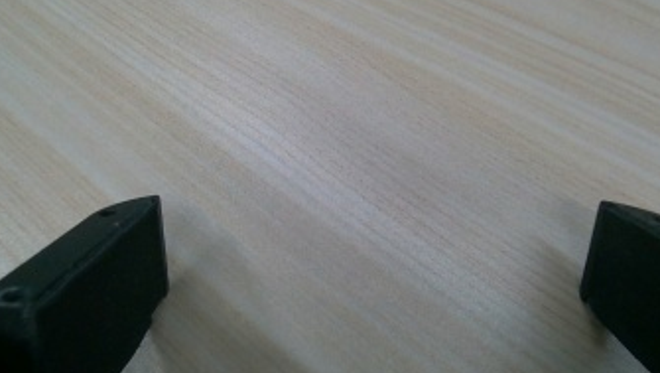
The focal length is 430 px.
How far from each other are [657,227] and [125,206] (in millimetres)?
94

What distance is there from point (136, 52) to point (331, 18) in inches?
2.41

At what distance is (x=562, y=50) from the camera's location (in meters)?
0.130

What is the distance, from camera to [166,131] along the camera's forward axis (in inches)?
4.65

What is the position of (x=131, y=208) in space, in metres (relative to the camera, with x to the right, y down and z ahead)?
(-0.035, 0.004, 0.075)

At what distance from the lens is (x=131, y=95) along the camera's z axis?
0.404ft

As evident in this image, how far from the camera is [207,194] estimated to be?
11.0cm

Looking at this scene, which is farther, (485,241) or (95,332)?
(485,241)

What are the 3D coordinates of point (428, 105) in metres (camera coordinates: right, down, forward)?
(0.028, -0.023, 0.122)

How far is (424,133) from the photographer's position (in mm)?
118

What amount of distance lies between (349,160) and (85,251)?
0.225ft

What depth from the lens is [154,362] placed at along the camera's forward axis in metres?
0.094

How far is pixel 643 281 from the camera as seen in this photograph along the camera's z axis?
74 mm

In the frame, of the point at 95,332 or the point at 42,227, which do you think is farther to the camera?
the point at 42,227

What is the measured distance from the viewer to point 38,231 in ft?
0.348

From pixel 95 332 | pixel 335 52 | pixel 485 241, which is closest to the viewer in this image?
pixel 95 332

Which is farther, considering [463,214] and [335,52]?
[335,52]

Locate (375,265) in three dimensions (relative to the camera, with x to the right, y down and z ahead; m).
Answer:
(0.011, 0.019, 0.102)

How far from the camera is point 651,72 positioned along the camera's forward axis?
0.127 meters

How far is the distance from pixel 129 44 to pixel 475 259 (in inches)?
4.67

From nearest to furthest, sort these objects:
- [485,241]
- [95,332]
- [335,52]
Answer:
[95,332], [485,241], [335,52]

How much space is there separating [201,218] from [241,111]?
33 millimetres

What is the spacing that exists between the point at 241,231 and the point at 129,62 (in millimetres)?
66
